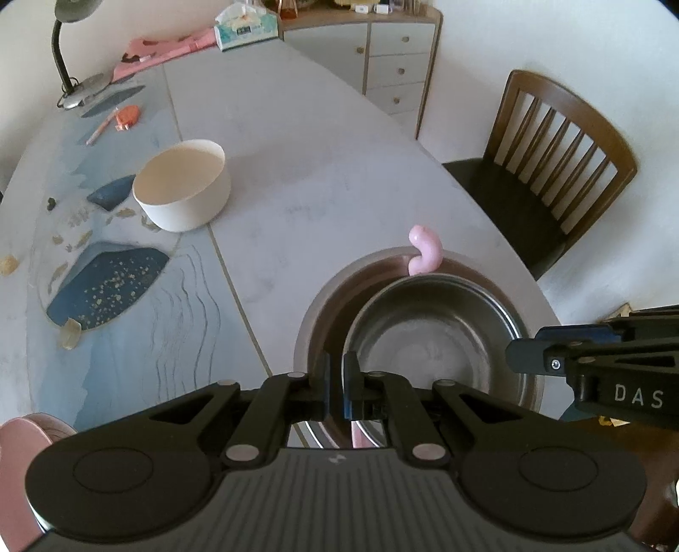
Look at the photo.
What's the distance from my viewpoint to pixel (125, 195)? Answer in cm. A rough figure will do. Roughly 37 centimeters from the viewpoint.
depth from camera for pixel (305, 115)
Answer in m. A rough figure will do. Close to 0.45 meters.
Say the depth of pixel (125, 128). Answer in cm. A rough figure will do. It's 46 centimeters away.
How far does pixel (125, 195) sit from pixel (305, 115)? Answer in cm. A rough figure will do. Looks like 30 centimeters.
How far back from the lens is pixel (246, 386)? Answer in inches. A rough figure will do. Close to 10 inches.
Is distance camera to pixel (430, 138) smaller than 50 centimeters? no
